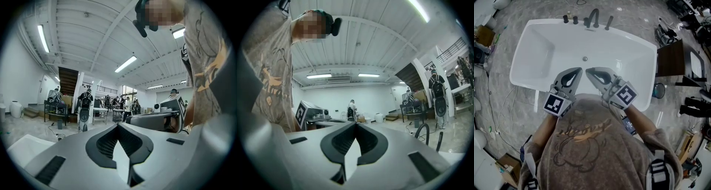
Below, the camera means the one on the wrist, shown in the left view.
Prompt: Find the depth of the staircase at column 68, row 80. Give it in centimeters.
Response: about 284.6 centimeters

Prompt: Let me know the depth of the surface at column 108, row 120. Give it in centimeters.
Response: about 325.2 centimeters

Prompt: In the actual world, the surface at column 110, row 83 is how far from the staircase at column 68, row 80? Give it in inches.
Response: about 130.9 inches

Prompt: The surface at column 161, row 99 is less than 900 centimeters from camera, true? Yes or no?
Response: yes

